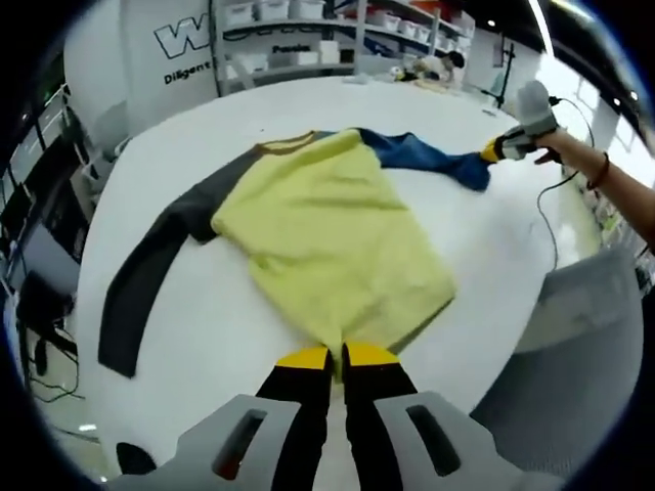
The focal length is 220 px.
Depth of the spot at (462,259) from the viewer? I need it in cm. 23.1
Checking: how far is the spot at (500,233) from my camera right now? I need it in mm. 260
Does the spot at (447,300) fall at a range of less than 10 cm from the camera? No.
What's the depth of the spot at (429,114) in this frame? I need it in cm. 57.5
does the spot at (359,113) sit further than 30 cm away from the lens Yes.
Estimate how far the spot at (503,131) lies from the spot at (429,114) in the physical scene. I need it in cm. 45.3
